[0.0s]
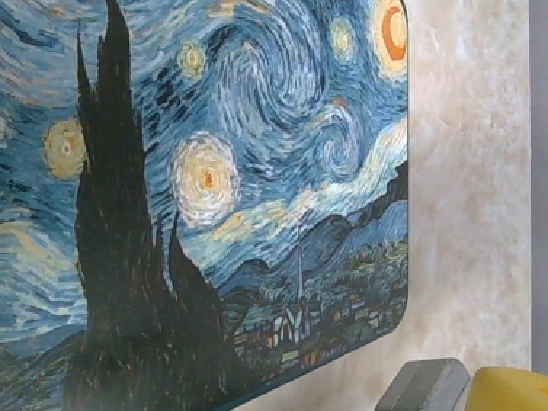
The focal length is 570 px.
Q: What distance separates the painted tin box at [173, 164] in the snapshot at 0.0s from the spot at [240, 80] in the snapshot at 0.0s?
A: approx. 3.2 centimeters
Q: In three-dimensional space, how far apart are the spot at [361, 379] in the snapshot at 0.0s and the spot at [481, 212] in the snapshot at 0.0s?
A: approx. 22.4 centimeters
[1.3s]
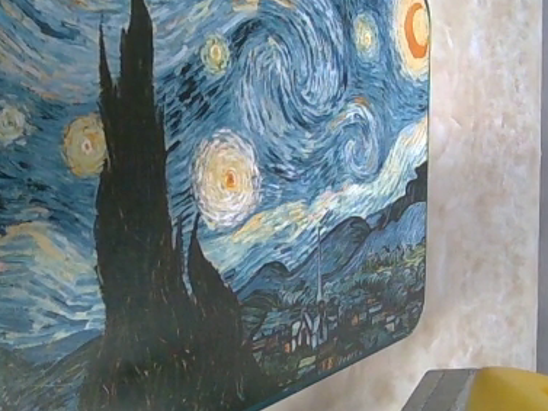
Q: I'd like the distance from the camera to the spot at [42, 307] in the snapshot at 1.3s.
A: approx. 10.0 centimeters
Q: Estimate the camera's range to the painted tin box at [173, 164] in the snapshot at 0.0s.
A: approx. 13.2 centimeters
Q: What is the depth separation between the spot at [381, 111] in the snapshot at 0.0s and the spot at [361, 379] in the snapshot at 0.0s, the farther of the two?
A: approx. 15.0 centimeters
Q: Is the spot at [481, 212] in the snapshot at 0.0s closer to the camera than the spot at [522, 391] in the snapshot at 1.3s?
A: no
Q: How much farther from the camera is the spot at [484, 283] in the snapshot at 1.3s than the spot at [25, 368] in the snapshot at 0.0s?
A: 40.0 centimeters
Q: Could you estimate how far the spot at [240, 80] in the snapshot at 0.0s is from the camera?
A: approx. 14.9 centimeters
